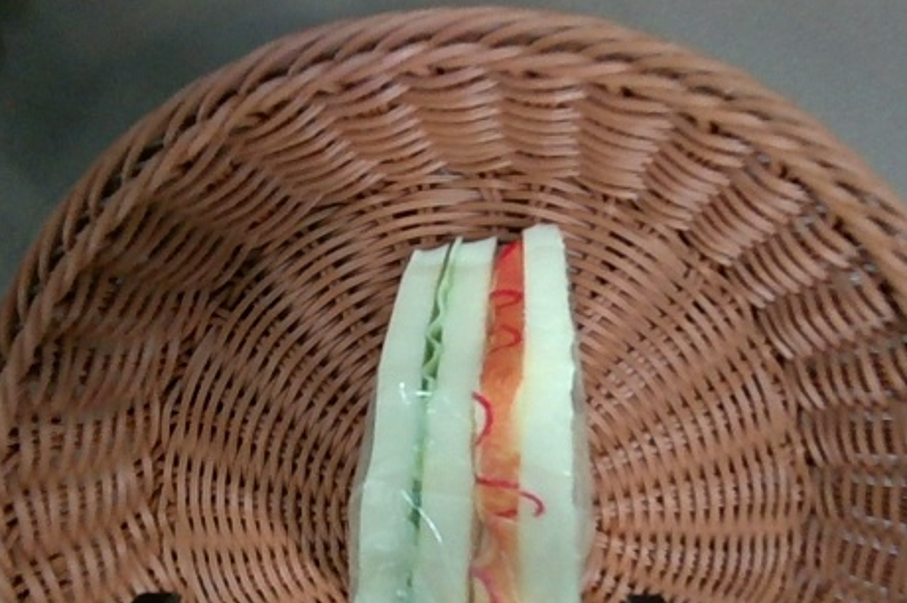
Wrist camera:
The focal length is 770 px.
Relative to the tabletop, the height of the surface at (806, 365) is 1.7 centimeters.
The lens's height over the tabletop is 25.6 centimeters.
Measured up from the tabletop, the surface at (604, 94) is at 4.8 centimeters.
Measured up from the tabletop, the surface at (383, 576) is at 9.4 centimeters.
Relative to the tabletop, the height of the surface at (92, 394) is 3.5 centimeters.
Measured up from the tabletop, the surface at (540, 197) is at 1.8 centimeters.
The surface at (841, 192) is 5.4 centimeters above the tabletop.
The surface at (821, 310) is 3.1 centimeters above the tabletop.
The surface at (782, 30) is 0.0 centimeters above the tabletop.
